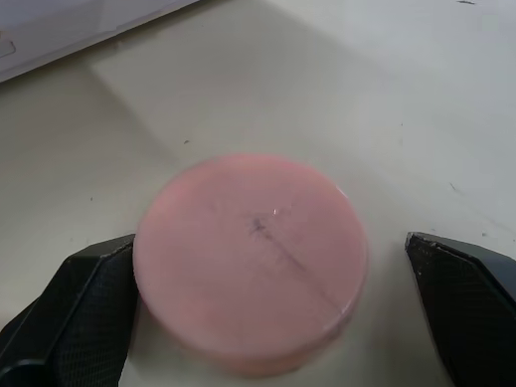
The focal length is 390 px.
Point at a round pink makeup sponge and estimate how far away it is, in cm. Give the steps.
Position in the image: (251, 251)
Edge pixels: (151, 207), (351, 310)
Apparent size = √((351 − 151)² + (310 − 207)²) = 225 px
Physical size ≈ 5.0 cm
Depth = focal length × physical size ÷ apparent size = 390 × 5.0 ÷ 225 = 8.7 cm
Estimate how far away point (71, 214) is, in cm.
11.7
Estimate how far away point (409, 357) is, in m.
0.08
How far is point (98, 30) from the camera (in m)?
0.15
